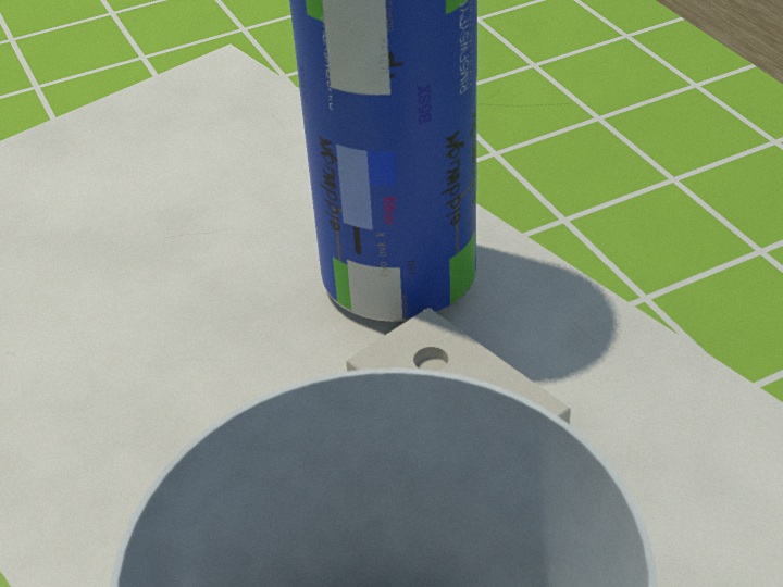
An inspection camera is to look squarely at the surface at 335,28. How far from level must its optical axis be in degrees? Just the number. 0
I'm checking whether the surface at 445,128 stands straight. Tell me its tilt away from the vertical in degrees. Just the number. 0
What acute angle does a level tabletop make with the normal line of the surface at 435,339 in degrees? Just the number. 90
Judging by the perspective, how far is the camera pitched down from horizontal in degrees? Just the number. 42
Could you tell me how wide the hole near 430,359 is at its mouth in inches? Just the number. 0.4
